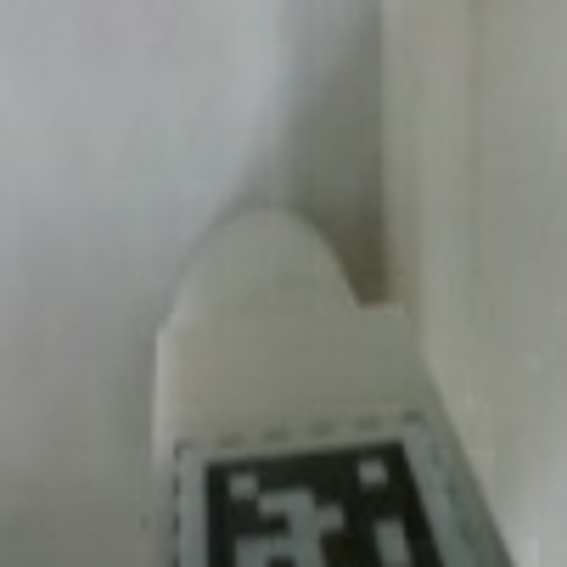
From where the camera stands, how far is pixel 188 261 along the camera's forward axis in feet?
0.450

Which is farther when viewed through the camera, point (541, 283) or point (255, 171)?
point (255, 171)

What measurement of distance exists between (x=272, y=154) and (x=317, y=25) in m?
0.013

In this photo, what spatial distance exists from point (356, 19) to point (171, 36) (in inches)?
1.10

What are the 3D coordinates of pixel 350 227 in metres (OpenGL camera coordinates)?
(0.011, 0.005, -0.139)

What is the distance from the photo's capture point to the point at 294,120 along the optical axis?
13.6cm

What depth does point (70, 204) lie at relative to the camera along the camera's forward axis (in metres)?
0.134

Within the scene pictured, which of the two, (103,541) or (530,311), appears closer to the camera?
(530,311)

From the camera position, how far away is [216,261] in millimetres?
132

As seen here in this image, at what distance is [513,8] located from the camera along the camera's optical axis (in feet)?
0.365

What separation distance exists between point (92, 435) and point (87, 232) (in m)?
0.018

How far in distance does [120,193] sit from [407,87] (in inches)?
1.76

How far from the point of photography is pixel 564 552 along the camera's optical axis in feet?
0.401

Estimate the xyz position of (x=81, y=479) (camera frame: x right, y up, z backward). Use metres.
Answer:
(-0.032, -0.018, -0.140)

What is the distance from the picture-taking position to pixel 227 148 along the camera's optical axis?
0.136 metres

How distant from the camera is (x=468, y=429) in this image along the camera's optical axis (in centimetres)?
11.8

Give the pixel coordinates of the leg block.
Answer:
(328, 530)

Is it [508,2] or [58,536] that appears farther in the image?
[58,536]
